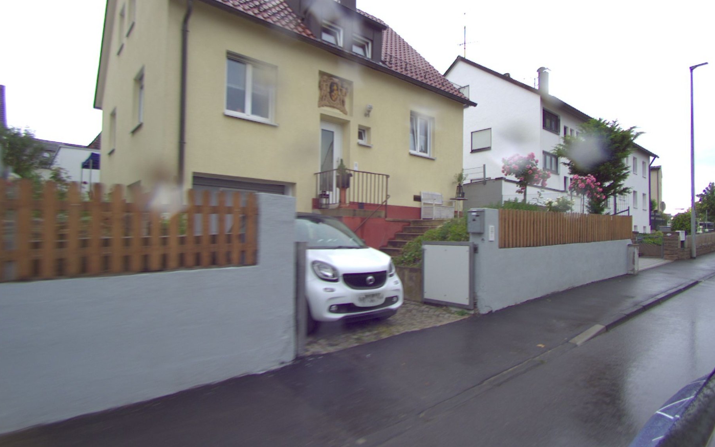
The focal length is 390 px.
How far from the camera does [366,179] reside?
10758 millimetres

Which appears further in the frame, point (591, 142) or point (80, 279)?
point (591, 142)

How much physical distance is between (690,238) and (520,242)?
14938mm

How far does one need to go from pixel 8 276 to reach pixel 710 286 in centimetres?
1274

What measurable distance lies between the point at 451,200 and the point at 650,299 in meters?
6.71

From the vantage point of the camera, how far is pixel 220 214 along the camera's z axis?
348 centimetres

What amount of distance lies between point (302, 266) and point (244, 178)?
4636 mm

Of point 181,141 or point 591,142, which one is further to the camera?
point 591,142

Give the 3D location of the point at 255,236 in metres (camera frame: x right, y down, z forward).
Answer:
(-0.96, 0.12, 3.66)

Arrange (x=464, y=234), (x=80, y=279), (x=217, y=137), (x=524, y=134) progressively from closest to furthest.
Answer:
(x=80, y=279), (x=464, y=234), (x=217, y=137), (x=524, y=134)

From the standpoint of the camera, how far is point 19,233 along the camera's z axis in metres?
2.58

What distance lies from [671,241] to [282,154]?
15.9 meters

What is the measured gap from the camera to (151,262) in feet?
10.1

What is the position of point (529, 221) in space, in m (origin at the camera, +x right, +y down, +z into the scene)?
(3.18, -0.04, 7.21)

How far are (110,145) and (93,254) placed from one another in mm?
12090

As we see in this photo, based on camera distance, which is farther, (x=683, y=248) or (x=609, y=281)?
(x=683, y=248)

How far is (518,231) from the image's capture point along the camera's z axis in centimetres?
696

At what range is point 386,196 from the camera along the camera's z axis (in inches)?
449

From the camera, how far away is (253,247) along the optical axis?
12.1 ft

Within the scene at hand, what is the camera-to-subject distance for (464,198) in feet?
51.9

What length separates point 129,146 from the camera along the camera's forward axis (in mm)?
10072

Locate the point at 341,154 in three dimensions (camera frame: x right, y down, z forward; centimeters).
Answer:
(-44, -182, 1074)

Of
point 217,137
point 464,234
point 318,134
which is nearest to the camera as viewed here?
point 464,234
